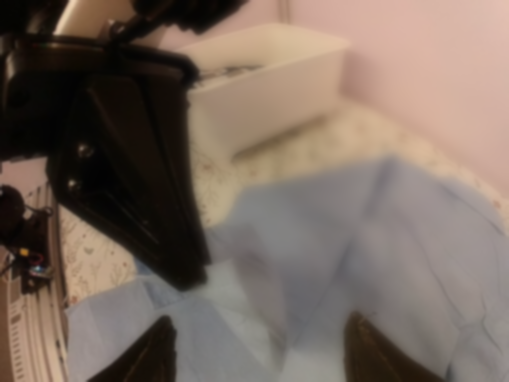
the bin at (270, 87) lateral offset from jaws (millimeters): right 24
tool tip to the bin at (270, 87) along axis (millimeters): 377
